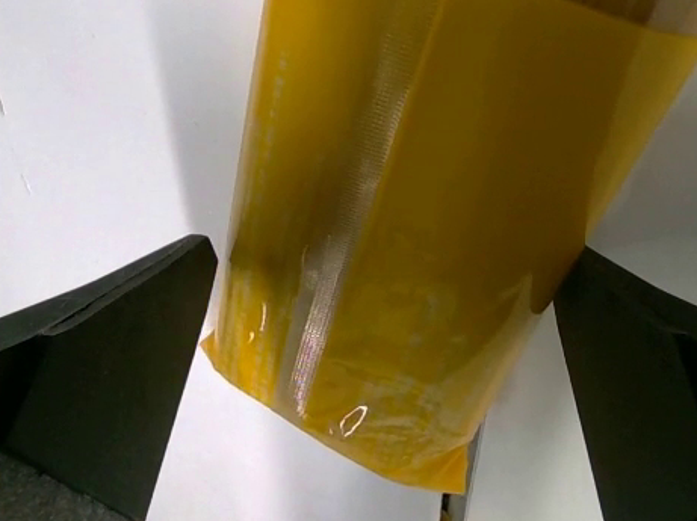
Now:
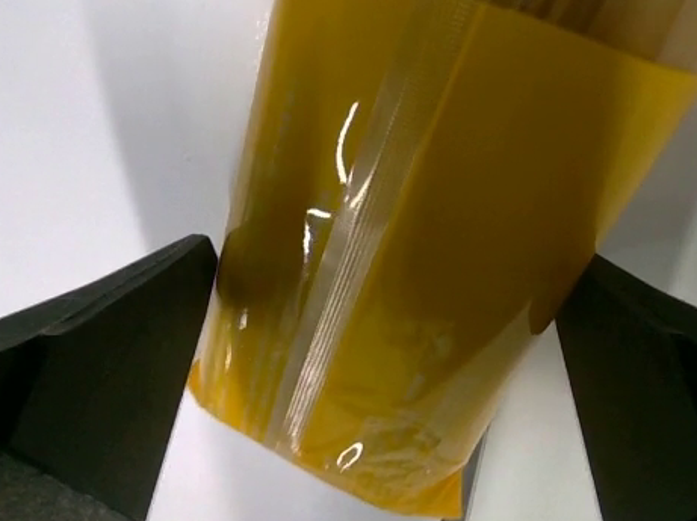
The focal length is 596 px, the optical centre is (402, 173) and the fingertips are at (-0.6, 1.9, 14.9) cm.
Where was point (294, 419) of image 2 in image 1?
[298, 382]
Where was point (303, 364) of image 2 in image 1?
[304, 328]
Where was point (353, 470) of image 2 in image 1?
[355, 435]
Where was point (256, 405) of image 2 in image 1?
[263, 369]
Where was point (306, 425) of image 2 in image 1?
[309, 388]
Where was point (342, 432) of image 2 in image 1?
[344, 396]
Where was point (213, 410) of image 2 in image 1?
[227, 373]
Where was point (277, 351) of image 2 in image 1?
[280, 315]
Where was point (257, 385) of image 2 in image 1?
[264, 350]
